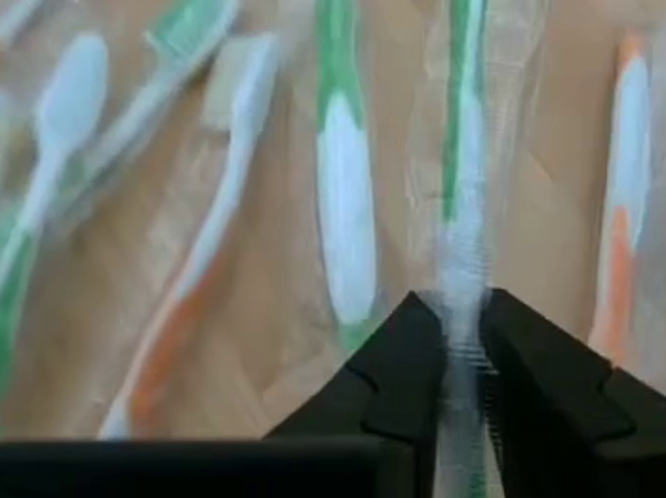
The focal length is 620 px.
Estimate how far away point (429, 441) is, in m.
0.07
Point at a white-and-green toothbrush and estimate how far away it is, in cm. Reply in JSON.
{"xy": [345, 170], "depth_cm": 16.0}
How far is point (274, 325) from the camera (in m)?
0.15
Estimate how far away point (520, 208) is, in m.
0.16
